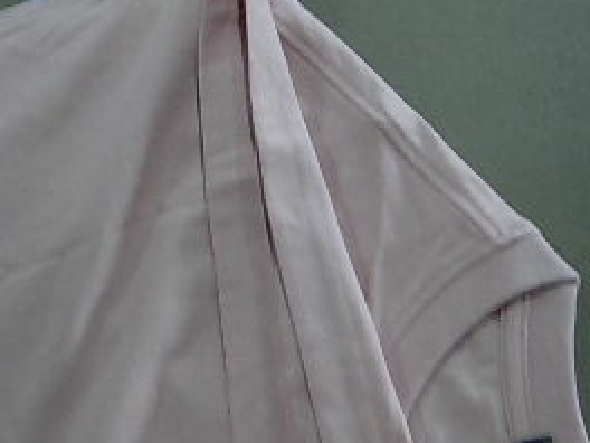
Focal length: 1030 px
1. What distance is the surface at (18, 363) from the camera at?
Somewhere near 36.1 cm.
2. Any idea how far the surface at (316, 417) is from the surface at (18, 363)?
The distance is about 10.6 cm.
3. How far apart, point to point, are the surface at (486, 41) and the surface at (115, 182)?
It's about 14.8 cm.
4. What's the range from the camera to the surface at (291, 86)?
The camera is 38.5 cm from the surface at (291, 86).
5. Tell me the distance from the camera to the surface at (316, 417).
The surface at (316, 417) sits about 34.1 cm away.
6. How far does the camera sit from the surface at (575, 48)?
About 38.3 cm.
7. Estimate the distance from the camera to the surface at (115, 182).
Depth: 38.2 cm.
